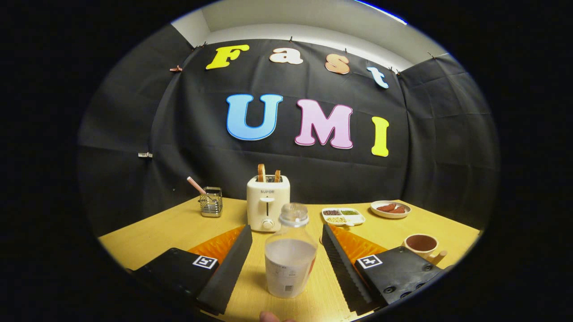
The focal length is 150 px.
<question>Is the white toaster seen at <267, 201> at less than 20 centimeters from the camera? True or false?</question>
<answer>False</answer>
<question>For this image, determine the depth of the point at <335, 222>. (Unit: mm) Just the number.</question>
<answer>432</answer>
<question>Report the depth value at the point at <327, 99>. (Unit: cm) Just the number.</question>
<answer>80.5</answer>
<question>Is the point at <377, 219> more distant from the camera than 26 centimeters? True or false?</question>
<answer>True</answer>
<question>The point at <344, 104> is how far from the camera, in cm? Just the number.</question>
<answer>82.5</answer>
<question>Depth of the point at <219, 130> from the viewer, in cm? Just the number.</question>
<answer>70.5</answer>
